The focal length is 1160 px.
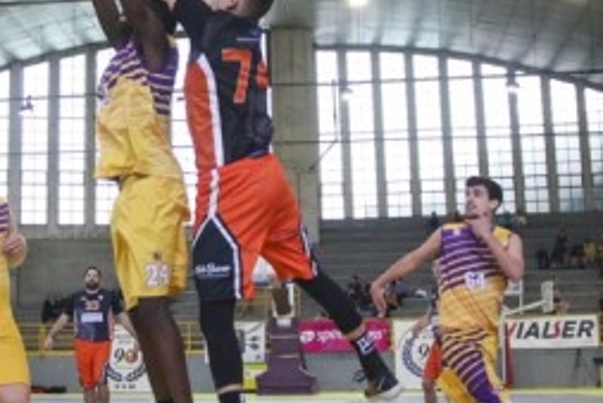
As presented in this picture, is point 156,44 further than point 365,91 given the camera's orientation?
No

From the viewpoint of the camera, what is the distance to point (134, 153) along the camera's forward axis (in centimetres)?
498

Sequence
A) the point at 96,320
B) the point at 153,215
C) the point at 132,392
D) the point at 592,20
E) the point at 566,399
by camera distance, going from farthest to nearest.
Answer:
the point at 592,20 → the point at 132,392 → the point at 566,399 → the point at 96,320 → the point at 153,215

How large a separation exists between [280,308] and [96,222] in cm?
1328

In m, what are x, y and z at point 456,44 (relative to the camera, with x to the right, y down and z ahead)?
(5.66, -5.83, 43.83)

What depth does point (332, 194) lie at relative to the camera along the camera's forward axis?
145ft

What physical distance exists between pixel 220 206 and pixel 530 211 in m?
40.7

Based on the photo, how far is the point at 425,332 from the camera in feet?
104

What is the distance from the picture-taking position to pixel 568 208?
45.1 meters

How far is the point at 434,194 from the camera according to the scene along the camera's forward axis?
145ft

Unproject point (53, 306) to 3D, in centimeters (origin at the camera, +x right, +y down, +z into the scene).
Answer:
(-834, 356, 3879)

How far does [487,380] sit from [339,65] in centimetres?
3754

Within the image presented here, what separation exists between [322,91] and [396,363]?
14798mm

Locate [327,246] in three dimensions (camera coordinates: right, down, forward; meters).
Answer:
(0.91, 1.63, 42.80)

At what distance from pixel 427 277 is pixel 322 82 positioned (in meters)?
8.09

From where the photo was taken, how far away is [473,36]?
1672 inches

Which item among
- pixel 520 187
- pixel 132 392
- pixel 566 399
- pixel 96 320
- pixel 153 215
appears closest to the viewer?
pixel 153 215

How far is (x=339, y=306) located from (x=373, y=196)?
38666 millimetres

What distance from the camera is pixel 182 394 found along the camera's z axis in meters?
4.83

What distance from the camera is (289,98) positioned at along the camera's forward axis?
42.7 meters

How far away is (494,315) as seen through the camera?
25.4 ft

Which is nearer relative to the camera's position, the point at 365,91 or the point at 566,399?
the point at 566,399

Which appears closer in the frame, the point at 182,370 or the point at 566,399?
the point at 182,370
